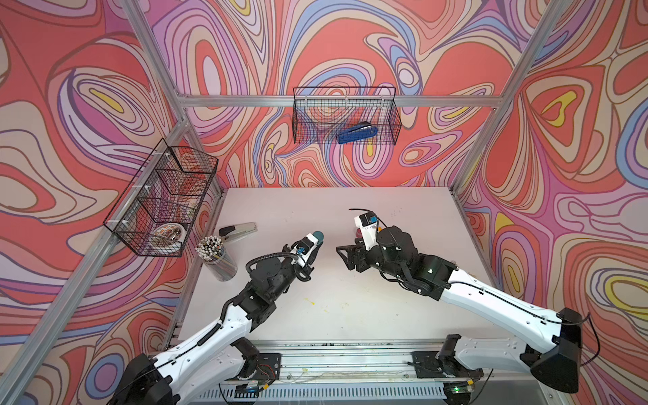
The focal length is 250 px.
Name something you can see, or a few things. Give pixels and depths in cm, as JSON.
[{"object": "grey stapler", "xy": [243, 230], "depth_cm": 104.9}]
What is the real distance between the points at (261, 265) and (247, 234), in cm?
52.8
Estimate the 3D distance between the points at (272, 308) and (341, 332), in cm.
33.7
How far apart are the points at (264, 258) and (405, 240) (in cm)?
29.2
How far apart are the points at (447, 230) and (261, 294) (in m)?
0.843
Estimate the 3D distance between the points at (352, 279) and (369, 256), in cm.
34.4
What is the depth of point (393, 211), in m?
1.143
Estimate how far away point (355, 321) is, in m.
0.840
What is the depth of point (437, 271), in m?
0.510
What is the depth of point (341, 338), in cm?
79.1
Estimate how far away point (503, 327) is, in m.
0.458
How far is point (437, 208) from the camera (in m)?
1.154
